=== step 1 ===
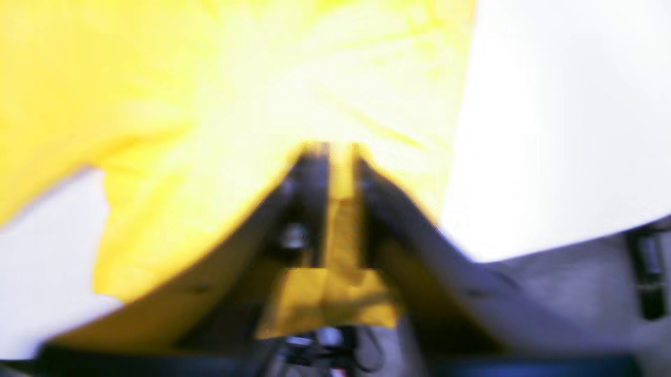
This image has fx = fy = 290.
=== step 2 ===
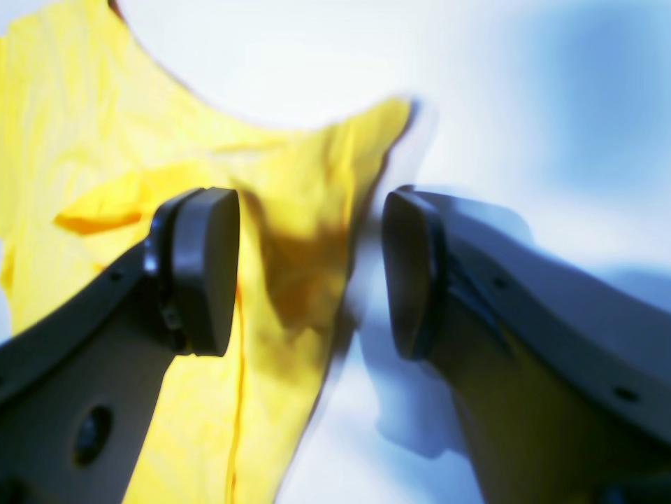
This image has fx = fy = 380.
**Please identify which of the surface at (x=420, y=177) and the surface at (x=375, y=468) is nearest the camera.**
The nearer one is the surface at (x=420, y=177).

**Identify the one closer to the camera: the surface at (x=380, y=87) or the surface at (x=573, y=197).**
The surface at (x=573, y=197), it seems.

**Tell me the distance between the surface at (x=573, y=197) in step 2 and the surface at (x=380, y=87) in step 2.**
Best guess: 2.5 inches.

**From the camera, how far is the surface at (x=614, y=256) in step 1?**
I'd estimate 32.0 inches.

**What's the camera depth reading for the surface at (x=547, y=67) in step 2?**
The depth is 3.9 inches.

